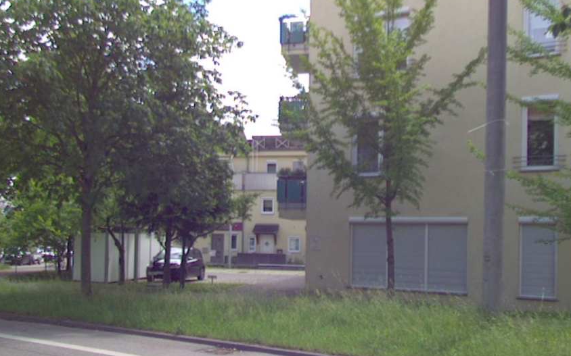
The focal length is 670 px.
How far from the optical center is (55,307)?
1328cm

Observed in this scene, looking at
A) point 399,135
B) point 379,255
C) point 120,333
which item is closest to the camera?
point 120,333

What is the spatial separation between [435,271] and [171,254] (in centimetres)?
824

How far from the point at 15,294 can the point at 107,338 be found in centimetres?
591

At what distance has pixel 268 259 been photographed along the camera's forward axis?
156ft

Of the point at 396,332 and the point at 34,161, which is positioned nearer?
the point at 396,332

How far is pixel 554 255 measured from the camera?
57.3 ft

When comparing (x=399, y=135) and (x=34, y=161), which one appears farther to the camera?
(x=34, y=161)

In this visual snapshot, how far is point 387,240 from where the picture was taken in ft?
64.8

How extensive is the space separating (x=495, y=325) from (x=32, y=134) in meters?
10.8

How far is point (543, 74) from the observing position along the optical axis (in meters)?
17.8

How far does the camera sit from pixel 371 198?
1740 centimetres

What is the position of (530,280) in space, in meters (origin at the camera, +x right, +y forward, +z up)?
(6.32, 17.66, -2.59)

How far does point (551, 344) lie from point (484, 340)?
80 cm

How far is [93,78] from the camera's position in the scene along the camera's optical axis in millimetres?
14375

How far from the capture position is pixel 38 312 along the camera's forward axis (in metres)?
13.2

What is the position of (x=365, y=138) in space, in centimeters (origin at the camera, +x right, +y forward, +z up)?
(201, 1728, 97)

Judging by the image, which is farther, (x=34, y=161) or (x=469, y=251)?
(x=469, y=251)

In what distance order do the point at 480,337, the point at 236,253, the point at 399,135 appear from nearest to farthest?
1. the point at 480,337
2. the point at 399,135
3. the point at 236,253

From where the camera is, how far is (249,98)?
14.7 m

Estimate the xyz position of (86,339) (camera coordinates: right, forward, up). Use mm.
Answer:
(-3241, 10719, -2560)

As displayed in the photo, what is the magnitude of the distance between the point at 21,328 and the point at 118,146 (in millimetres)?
5733

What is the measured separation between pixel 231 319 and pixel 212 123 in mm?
4307
